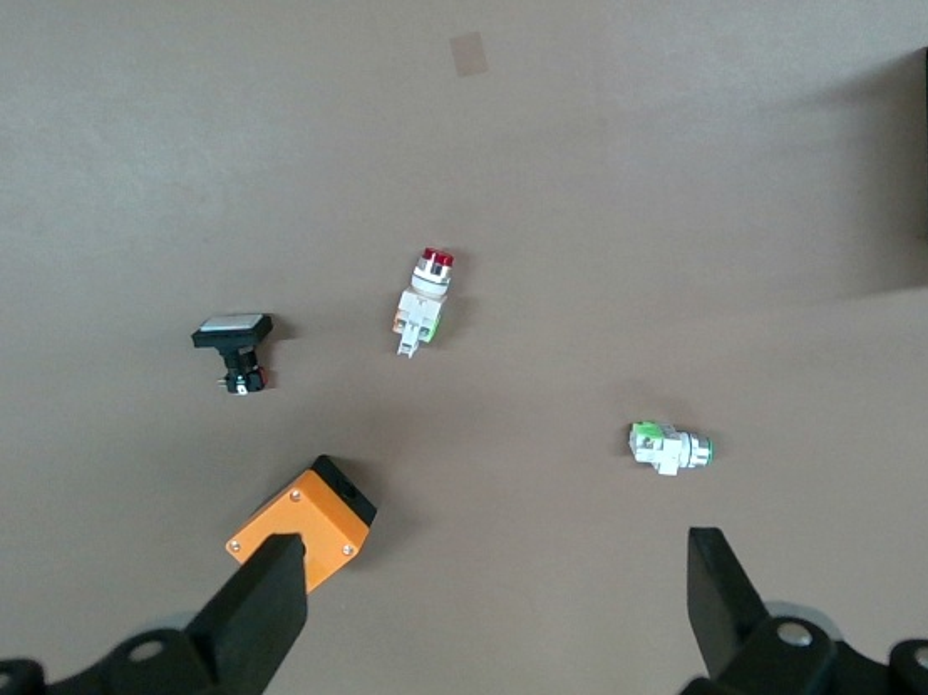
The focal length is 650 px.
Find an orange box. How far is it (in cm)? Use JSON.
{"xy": [322, 506], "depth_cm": 49.0}
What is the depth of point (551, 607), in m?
0.574
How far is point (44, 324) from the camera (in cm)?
52.2
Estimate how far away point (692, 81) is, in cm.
49.2
